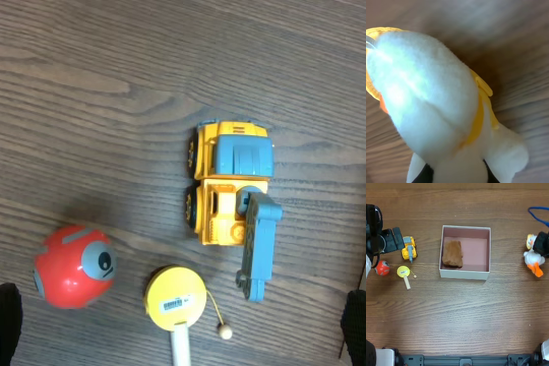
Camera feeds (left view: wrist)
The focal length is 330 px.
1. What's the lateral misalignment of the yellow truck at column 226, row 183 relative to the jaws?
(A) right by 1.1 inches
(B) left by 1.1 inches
(A) right by 1.1 inches
